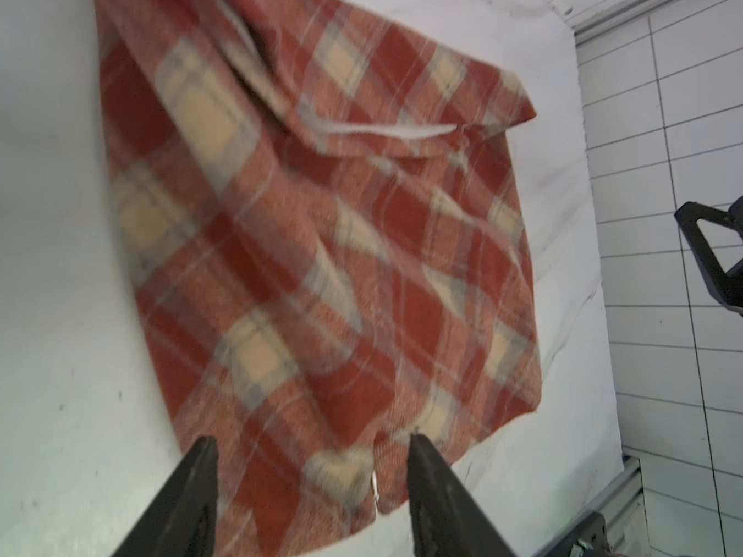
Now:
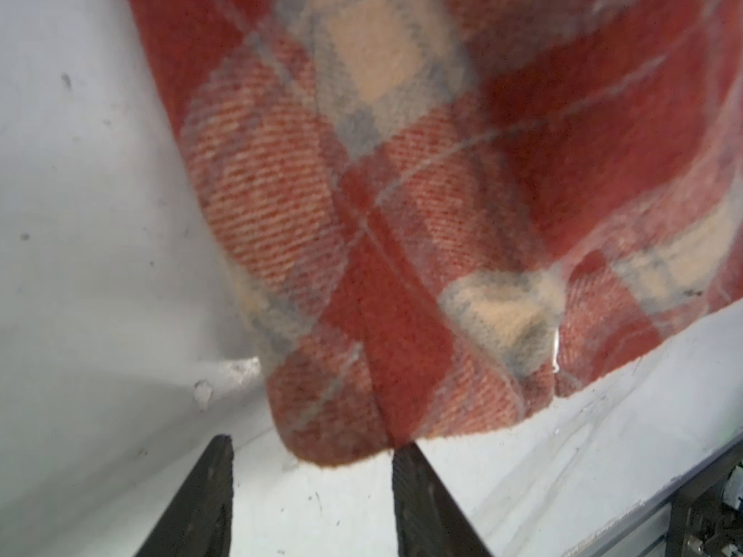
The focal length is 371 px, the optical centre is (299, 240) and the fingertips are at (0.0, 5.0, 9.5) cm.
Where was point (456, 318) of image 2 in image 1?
[313, 478]
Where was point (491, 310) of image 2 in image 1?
[334, 469]
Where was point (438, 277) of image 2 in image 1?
[301, 456]
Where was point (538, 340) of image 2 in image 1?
[361, 483]
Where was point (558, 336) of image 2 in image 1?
[376, 478]
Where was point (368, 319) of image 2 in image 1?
[255, 496]
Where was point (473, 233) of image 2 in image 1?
[315, 432]
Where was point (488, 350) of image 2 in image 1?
[332, 495]
